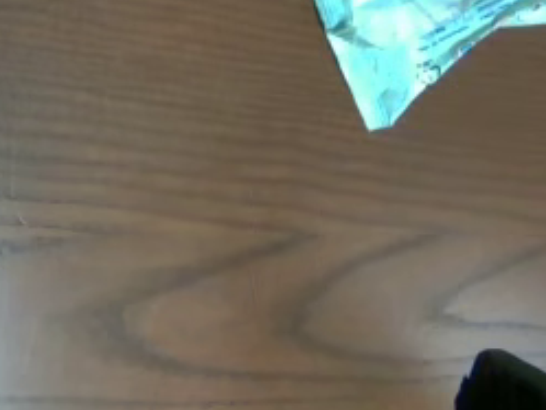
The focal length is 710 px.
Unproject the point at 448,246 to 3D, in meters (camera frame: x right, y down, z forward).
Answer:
(0.086, 0.020, 0.395)

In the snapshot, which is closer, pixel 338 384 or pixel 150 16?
pixel 150 16

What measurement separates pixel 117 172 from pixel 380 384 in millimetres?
212

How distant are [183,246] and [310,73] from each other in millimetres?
88

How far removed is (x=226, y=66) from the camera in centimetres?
27.4

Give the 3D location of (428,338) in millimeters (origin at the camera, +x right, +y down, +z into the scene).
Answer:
(79, 71, 417)

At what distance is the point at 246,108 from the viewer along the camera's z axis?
0.29 metres

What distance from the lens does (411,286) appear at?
39.0cm

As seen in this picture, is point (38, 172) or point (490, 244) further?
point (490, 244)

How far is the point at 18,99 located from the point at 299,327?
0.18 metres

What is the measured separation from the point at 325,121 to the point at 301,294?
85 mm

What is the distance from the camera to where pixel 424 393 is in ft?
1.43

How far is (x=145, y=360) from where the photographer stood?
12.20 inches

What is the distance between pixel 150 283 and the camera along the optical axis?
0.29 metres

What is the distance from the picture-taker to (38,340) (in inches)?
10.80

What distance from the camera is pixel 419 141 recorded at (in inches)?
13.83

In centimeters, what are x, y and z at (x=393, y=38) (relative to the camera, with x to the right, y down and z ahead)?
(4.3, -6.3, 27.7)

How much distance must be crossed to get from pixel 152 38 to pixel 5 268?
101 mm

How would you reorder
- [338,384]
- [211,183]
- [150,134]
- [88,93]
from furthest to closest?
1. [338,384]
2. [211,183]
3. [150,134]
4. [88,93]

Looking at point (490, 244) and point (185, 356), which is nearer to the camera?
point (185, 356)

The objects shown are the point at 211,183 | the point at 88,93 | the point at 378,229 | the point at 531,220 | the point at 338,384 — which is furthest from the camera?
the point at 531,220

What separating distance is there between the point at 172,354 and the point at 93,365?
3.7cm

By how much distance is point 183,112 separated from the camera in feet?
0.89
